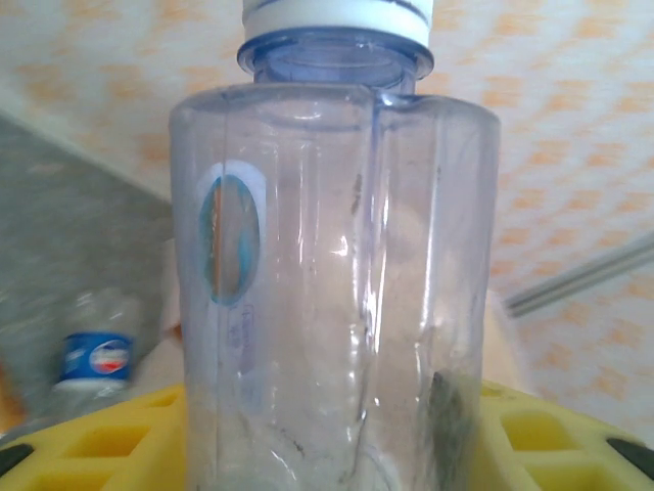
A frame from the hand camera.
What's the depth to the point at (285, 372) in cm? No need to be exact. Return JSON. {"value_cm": 8}
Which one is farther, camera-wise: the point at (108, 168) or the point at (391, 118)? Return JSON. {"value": "point at (108, 168)"}
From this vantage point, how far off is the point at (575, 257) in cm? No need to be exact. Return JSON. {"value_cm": 79}
